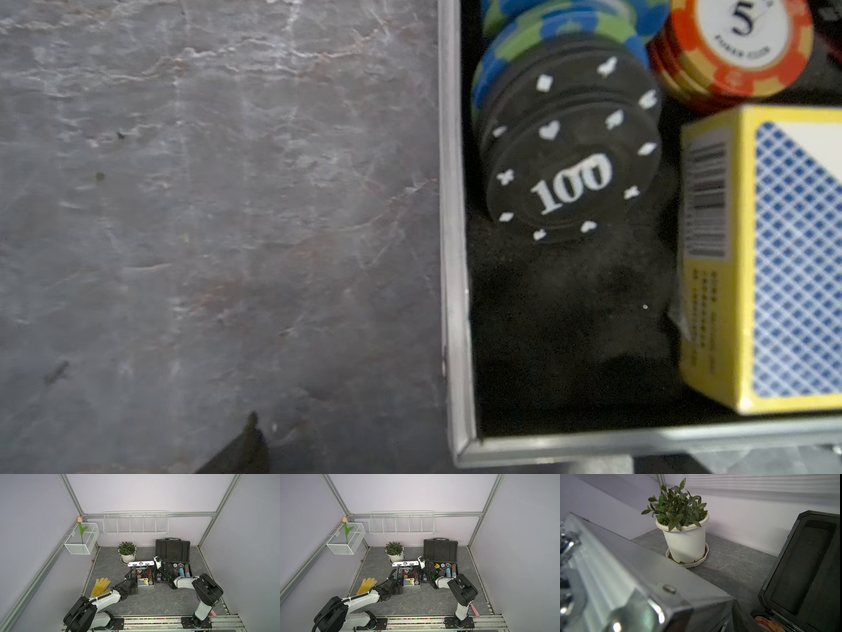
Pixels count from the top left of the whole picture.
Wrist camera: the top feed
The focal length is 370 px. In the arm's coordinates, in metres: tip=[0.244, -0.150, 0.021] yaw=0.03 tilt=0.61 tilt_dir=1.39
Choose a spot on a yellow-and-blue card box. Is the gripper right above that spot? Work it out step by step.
Yellow-and-blue card box: at (826, 257)
Going straight down, the gripper lands at: (436, 435)
Gap right in the image ≈ 0.084 m
Gap up in the image ≈ 0.044 m
Image right, in the arm's axes = (cos(yaw), sin(yaw)) = (cos(0.03), sin(0.03)) = (1.000, 0.030)
Image up, in the arm's axes = (-sin(yaw), cos(yaw)) = (-0.030, 1.000)
Move = gap right × image right + gap up × image up = 0.084 × (1.000, 0.030) + 0.044 × (-0.030, 1.000) = (0.083, 0.047) m
Goal = tip + move = (0.244, -0.150) + (0.083, 0.047) = (0.327, -0.103) m
Length of the move = √(0.083² + 0.047²) = 0.095 m
Lined up (within 0.02 m)? 0.095 ≥ 0.02, so no
